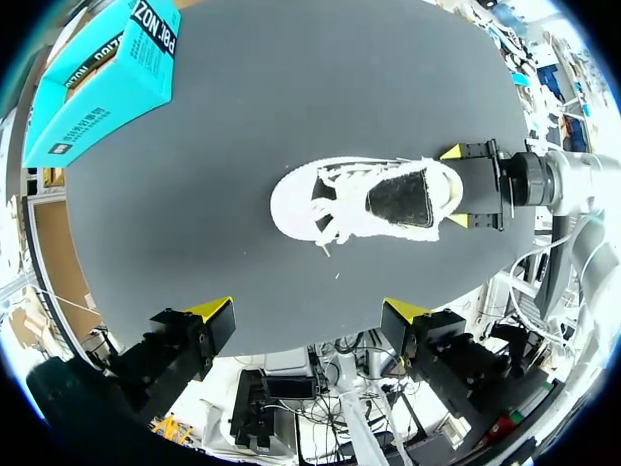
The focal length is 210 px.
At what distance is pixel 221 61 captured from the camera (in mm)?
220

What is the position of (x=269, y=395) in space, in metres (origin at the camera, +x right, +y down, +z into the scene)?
(-0.211, 0.854, 0.852)

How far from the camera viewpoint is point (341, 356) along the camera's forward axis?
106.2cm

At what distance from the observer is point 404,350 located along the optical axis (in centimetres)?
7.9

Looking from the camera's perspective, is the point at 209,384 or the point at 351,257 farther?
the point at 209,384

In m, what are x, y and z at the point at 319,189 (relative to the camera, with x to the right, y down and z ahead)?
(0.009, -0.046, 0.218)

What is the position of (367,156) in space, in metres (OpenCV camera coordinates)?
(0.079, -0.105, 0.271)

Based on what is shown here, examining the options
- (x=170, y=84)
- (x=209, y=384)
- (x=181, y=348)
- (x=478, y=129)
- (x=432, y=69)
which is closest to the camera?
(x=181, y=348)

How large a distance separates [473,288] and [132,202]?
66.7cm

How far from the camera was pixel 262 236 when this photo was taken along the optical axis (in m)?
0.28

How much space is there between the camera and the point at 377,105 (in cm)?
25.7

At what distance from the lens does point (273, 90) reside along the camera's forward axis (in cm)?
24.0

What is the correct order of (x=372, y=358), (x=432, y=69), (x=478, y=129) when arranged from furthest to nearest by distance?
(x=372, y=358)
(x=478, y=129)
(x=432, y=69)

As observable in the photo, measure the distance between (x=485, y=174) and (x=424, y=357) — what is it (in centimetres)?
41.3

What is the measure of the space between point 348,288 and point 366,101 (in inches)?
10.98

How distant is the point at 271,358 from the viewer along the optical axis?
953 mm

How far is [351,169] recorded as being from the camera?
219mm

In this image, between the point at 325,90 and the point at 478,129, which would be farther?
the point at 478,129

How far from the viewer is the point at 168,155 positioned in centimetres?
24.2

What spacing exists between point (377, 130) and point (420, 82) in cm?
14.1

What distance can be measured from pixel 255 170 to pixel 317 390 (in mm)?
1152

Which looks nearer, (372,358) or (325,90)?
(325,90)

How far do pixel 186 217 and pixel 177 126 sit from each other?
137 mm
